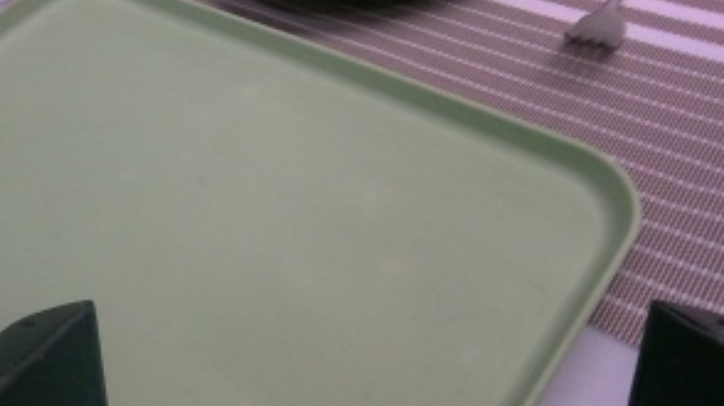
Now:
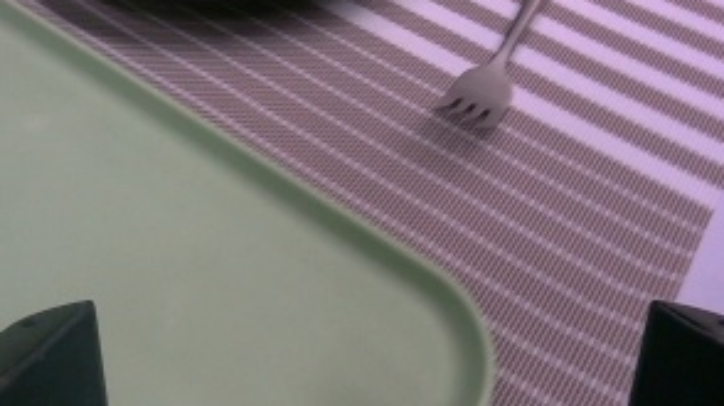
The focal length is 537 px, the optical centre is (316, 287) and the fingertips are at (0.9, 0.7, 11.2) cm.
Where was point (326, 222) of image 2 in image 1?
[483, 128]
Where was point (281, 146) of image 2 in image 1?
[436, 87]
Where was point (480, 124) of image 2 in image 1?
[599, 52]
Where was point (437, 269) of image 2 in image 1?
[581, 145]
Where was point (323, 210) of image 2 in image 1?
[476, 115]
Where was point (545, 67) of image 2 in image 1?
[653, 6]
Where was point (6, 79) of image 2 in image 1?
[220, 67]
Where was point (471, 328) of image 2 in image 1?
[618, 187]
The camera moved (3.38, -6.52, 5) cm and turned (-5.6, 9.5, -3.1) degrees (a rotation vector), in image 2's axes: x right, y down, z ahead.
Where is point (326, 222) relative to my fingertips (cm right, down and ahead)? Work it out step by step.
Match in image 1: (483, 128)
Lens distortion: small
Without the rotation = (483, 128) rotated by (5.6, -9.5, 3.1) degrees = (403, 83)
Disparity in y = 83 − 222 = -139 px
Pixels from centre = 83 − 287 = -204 px
Depth = (focal length × move down − pixels from centre × move ahead) / disparity = (537 × (-6.52) − (-204) × 5) / (-139) = (-3501.24 − (-1020)) / (-139) = -2481.24 / (-139) = 17.9 cm
Right of the camera = (x − centre x) × depth / focal length = (326 − 316) × 17.9 / 537 = 0.3 cm
Down from the camera = (y − centre y) × depth / focal length = (222 − 287) × 17.9 / 537 = -2.2 cm
From the fingertips = (right, down, depth) − fingertips = (0.3, -2.2, 17.9) − (0.9, 0.7, 11.2) = (-0.6, -2.9, 6.7) cm
Would closing now pinch that exact spot? no
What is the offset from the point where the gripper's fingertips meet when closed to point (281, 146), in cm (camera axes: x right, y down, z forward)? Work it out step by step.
Match in image 1: (436, 87)
Lens distortion: small
Without the rotation = (436, 87) rotated by (5.6, -9.5, 3.1) degrees = (360, 35)
Disparity in y = 35 − 146 = -111 px
Pixels from centre = 35 − 287 = -252 px
Depth = (focal length × move down − pixels from centre × move ahead) / disparity = (537 × (-6.52) − (-252) × 5) / (-111) = (-3501.24 − (-1260)) / (-111) = -2241.24 / (-111) = 20.2 cm
Right of the camera = (x − centre x) × depth / focal length = (281 − 316) × 20.2 / 537 = -1.3 cm
Down from the camera = (y − centre y) × depth / focal length = (146 − 287) × 20.2 / 537 = -5.3 cm
From the fingertips = (right, down, depth) − fingertips = (-1.3, -5.3, 20.2) − (0.9, 0.7, 11.2) = (-2.2, -6.0, 9.0) cm
Would closing now pinch that exact spot? no
